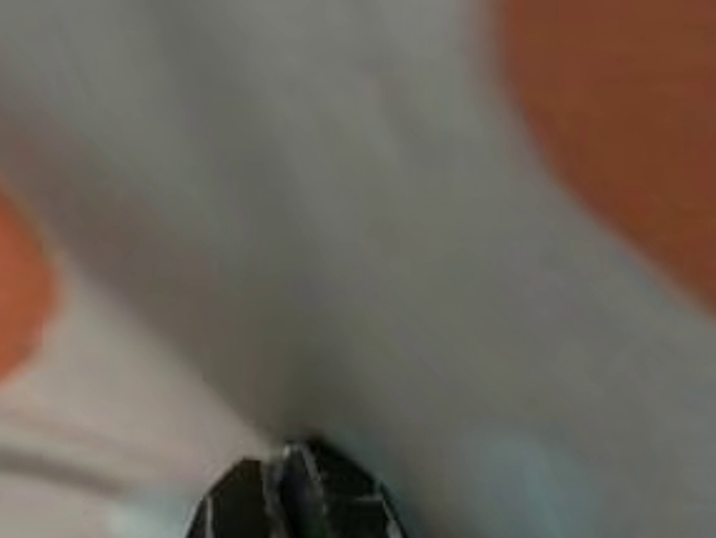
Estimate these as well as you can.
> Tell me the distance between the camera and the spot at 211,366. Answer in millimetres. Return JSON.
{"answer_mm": 104}
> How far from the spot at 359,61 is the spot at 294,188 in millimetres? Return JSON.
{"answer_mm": 13}
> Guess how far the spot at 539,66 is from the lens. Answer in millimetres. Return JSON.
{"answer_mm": 67}
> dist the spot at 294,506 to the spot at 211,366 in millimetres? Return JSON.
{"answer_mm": 25}
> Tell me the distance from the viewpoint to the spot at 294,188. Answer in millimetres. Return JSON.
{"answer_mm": 82}
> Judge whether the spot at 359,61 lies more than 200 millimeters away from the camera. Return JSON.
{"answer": false}
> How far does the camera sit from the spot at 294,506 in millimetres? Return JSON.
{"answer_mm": 83}
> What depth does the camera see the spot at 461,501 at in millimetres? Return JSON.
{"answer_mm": 84}
